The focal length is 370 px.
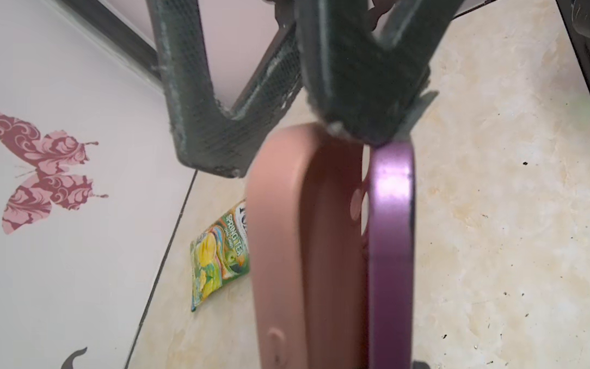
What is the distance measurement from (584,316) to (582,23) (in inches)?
9.18

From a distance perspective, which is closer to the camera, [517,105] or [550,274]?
[550,274]

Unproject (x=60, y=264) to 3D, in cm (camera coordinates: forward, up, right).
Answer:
(67.3, -11.5, -34.7)

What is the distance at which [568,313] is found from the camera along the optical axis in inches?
10.45

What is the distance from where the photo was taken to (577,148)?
31.9 centimetres

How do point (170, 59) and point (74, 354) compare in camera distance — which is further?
point (74, 354)

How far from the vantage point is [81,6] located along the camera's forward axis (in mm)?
759

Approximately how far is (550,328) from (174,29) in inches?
13.21

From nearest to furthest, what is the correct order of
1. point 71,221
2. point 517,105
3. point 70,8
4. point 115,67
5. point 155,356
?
point 517,105
point 155,356
point 71,221
point 70,8
point 115,67

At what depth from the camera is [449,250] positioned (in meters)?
0.37

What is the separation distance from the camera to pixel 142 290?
0.74 m

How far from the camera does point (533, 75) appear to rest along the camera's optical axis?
15.46 inches

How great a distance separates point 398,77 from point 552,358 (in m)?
0.32

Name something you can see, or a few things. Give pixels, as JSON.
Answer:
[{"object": "purple phone", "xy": [391, 266]}]

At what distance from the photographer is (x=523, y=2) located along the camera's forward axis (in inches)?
17.99

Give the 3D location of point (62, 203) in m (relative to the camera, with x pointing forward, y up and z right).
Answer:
(0.698, -0.028, -0.357)

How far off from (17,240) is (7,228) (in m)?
0.02

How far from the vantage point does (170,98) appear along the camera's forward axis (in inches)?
3.76
